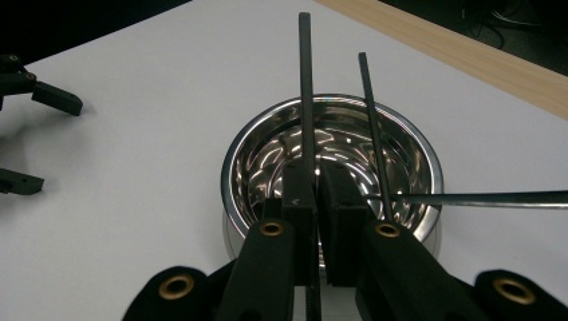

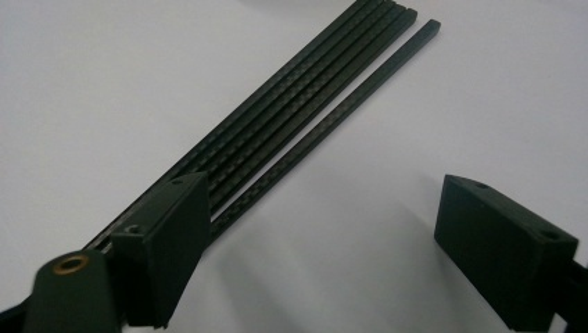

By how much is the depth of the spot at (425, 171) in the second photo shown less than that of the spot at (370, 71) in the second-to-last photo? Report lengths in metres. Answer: 0.20
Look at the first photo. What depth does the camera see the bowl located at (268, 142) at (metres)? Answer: 0.22
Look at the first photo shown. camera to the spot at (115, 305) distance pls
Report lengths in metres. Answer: 0.19
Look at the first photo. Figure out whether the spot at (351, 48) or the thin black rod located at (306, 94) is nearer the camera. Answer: thin black rod located at (306, 94)
